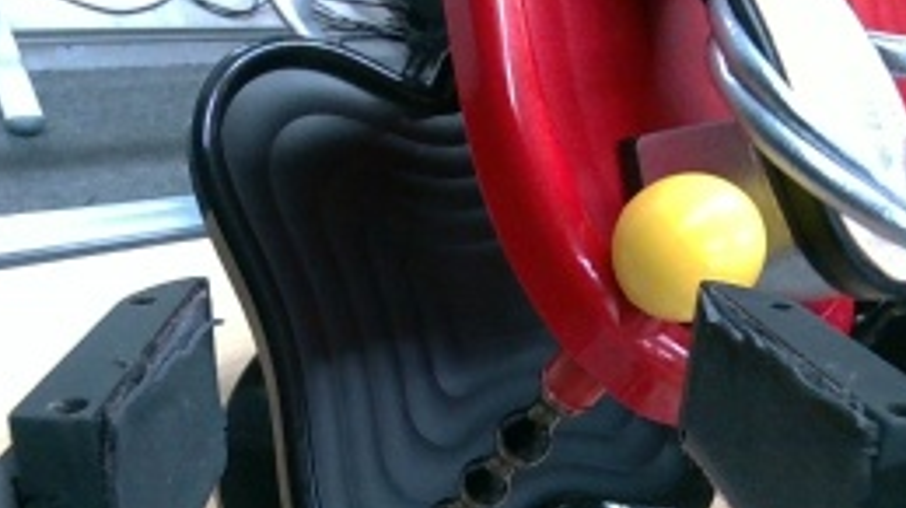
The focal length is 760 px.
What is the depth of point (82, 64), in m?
1.604
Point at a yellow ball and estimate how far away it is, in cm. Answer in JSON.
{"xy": [690, 229], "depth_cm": 15.3}
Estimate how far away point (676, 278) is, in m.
0.156
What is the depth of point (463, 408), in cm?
40.2
